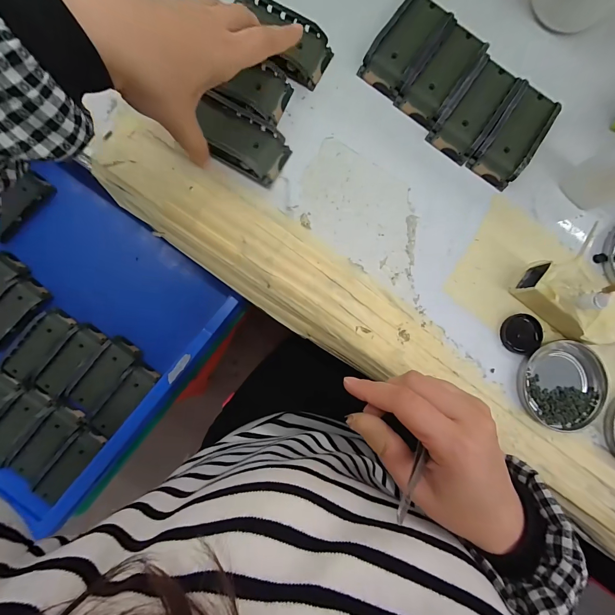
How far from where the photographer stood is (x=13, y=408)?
402 mm

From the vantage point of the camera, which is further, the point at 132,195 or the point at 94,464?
the point at 94,464

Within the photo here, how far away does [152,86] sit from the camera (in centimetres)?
18.4

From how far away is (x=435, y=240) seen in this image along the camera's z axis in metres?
0.292

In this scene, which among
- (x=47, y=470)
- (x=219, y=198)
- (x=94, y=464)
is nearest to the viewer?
(x=219, y=198)

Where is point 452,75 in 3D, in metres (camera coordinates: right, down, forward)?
(0.131, -0.210, 0.288)

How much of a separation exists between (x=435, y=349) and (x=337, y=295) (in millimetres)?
101

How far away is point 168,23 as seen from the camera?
0.175 m

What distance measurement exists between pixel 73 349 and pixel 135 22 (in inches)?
15.19

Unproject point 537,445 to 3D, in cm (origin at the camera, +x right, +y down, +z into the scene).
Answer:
(20.7, 12.4, 28.7)

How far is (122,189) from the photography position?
0.923 feet

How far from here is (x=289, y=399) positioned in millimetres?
493

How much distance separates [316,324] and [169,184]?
0.571 ft

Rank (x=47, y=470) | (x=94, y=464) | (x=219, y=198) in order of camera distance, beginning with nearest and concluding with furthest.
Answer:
1. (x=219, y=198)
2. (x=94, y=464)
3. (x=47, y=470)

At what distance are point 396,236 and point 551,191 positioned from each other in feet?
0.519

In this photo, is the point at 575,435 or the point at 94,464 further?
the point at 94,464

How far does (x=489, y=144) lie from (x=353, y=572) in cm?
33.9

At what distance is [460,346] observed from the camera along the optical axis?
28.8cm

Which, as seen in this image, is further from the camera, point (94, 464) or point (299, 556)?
point (94, 464)

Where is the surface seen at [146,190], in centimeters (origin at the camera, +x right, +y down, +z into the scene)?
(-13.7, -10.0, 27.2)

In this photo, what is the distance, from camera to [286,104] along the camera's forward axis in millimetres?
290

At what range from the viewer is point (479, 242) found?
29.6cm

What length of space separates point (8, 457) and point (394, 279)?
0.508m
